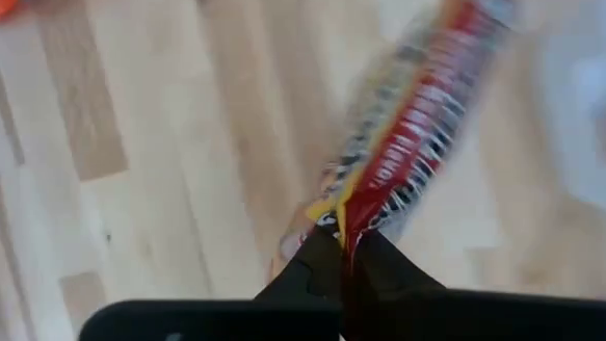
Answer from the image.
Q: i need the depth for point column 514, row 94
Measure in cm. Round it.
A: Approximately 23cm
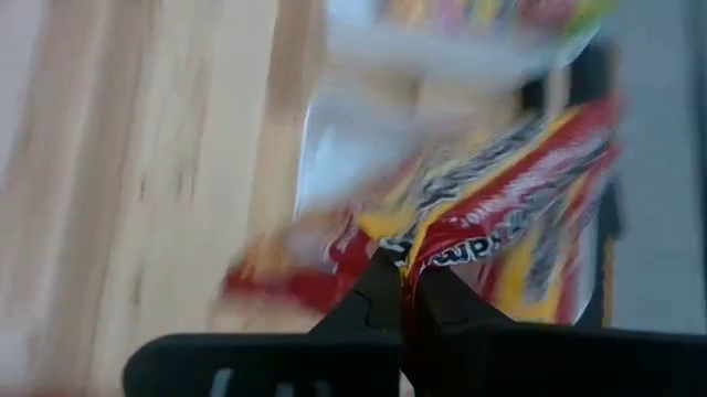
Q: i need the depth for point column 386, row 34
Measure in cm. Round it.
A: Approximately 28cm
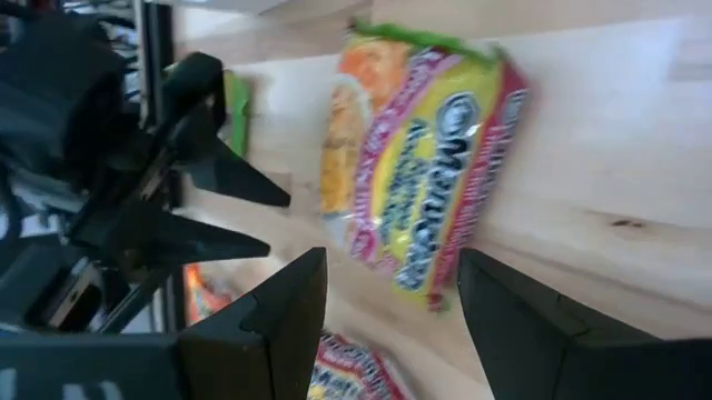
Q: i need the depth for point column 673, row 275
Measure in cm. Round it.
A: Approximately 13cm
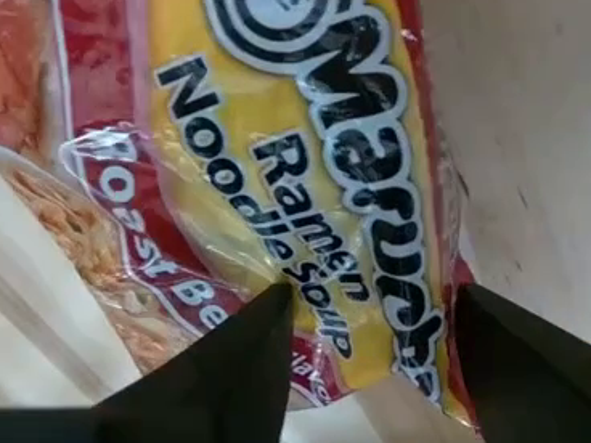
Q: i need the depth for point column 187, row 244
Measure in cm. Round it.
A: Approximately 10cm
